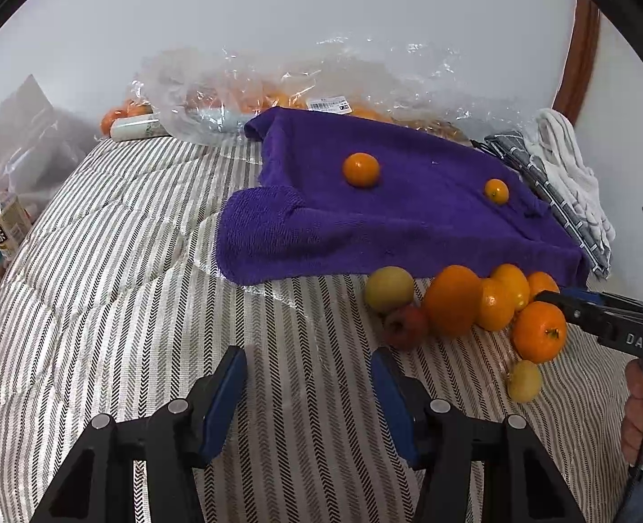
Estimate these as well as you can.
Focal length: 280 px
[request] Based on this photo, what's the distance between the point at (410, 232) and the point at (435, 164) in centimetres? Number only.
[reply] 22.4
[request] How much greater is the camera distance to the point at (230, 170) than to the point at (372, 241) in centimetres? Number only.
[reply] 7.8
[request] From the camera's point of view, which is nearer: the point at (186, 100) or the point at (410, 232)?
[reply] point at (410, 232)
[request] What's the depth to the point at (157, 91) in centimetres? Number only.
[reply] 24.3
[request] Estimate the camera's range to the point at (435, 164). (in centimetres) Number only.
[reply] 32.1
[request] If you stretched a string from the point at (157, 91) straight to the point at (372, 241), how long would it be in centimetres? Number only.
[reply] 31.1
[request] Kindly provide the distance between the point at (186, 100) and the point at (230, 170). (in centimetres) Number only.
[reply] 13.3
